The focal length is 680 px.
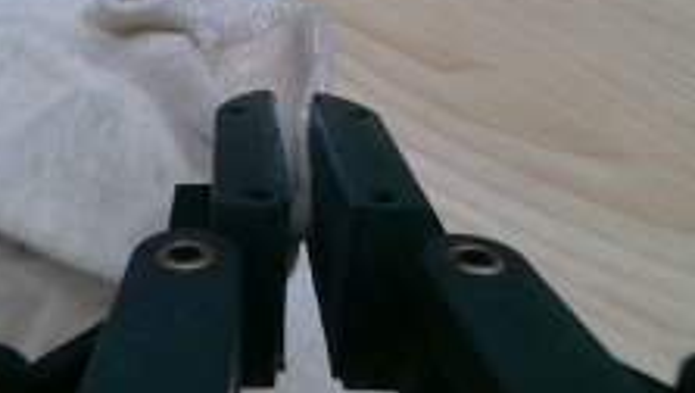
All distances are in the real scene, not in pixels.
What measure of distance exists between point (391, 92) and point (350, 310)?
0.457 ft

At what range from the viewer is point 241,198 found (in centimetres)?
7.4

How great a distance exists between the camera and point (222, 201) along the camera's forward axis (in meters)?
0.073

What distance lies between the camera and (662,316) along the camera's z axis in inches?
7.36

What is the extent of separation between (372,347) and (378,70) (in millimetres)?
146

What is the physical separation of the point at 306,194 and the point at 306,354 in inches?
2.95

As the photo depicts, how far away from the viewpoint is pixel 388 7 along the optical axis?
0.763 ft

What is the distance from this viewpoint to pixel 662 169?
21.5 cm

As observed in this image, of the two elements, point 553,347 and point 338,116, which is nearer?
point 553,347

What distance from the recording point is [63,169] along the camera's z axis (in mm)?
93

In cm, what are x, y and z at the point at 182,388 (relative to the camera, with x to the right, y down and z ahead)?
(-1.3, 1.5, 5.4)

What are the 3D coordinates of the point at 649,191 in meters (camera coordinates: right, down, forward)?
(0.084, -0.002, 0.209)

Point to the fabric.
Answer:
(48,101)

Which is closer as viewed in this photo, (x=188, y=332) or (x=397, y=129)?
(x=188, y=332)

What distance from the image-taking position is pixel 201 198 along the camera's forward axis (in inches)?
3.31

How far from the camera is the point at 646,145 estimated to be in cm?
22.0

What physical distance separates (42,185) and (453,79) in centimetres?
15.2

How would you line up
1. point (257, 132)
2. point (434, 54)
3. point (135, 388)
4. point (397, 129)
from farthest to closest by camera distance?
1. point (434, 54)
2. point (397, 129)
3. point (257, 132)
4. point (135, 388)
